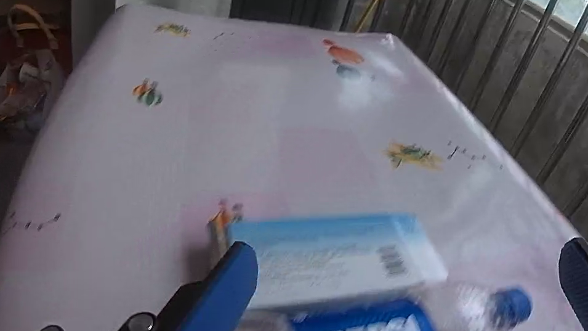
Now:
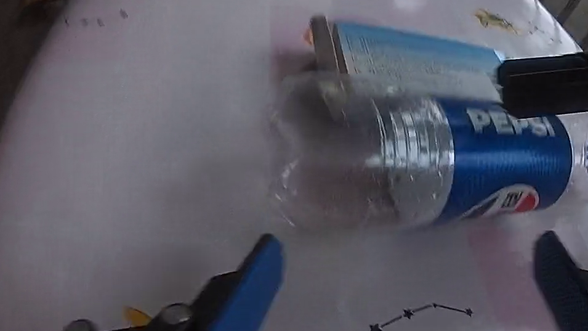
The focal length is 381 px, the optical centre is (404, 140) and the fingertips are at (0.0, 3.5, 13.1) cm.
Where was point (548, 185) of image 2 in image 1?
out of view
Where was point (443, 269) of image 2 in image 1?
out of view
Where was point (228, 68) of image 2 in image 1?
[142, 271]
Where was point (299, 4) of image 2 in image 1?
[210, 183]
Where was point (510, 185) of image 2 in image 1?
out of view
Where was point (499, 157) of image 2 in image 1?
out of view
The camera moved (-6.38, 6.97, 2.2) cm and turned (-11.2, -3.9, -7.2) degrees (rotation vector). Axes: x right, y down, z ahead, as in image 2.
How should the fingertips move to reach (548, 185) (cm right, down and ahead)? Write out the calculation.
Same point in image 1: out of view, so can't triangulate
Depth by eye: about 18.4 cm
Right of the camera: about 7.4 cm
Down from the camera: about 2.3 cm
From the fingertips = (right, down, depth) - fingertips = (7.4, 2.3, 18.4) - (0.0, 3.5, 13.1) = (7.4, -1.2, 5.3) cm
Is that point where the fingertips would close? no
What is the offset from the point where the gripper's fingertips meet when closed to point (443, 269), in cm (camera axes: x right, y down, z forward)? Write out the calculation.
Same point in image 1: out of view, so can't triangulate
Depth by eye: about 17.9 cm
Right of the camera: about 1.9 cm
Down from the camera: about 6.3 cm
From the fingertips = (right, down, depth) - fingertips = (1.9, 6.3, 17.9) - (0.0, 3.5, 13.1) = (1.9, 2.8, 4.8) cm
Is that point where the fingertips would close? no
